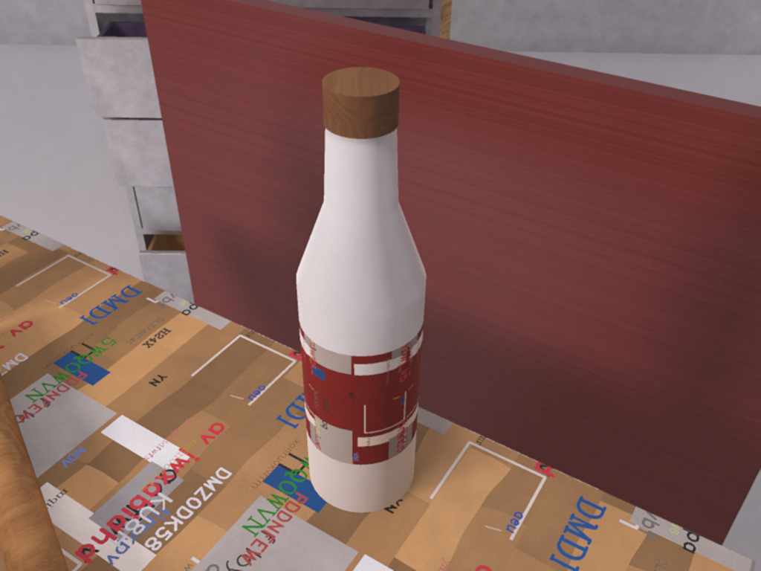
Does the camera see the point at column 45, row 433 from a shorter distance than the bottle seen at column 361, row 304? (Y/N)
N

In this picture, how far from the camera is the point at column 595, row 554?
381 mm

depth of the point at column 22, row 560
347 mm

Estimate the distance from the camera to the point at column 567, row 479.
419 mm

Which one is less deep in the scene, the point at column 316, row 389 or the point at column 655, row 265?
The point at column 316, row 389

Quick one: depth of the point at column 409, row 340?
338 mm

